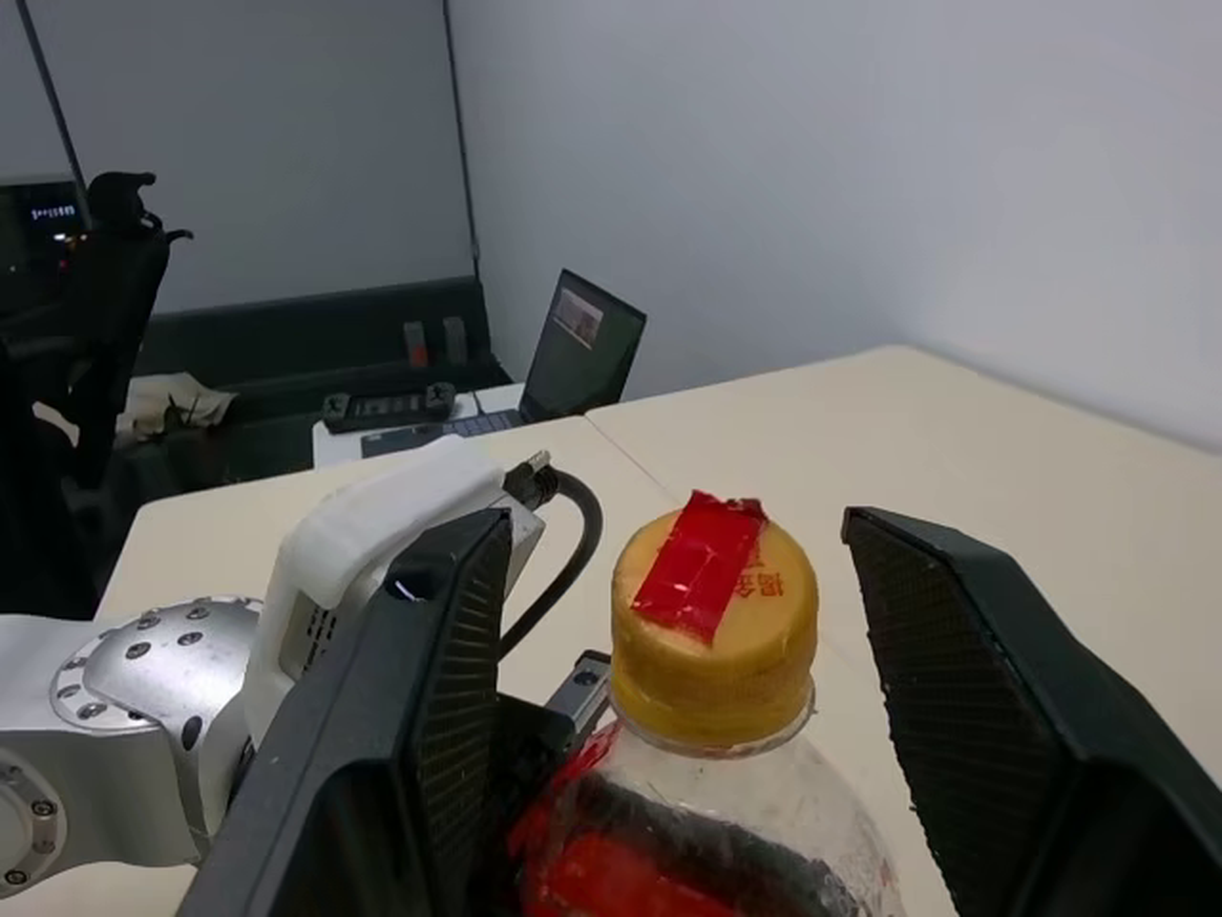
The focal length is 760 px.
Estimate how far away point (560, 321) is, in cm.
104.7
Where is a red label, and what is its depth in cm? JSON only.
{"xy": [690, 587], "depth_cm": 9.1}
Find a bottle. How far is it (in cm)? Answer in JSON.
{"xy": [697, 810], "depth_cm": 10.1}
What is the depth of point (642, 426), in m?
0.71
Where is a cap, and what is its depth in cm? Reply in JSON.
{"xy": [732, 688], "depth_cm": 8.7}
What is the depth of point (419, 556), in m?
0.08
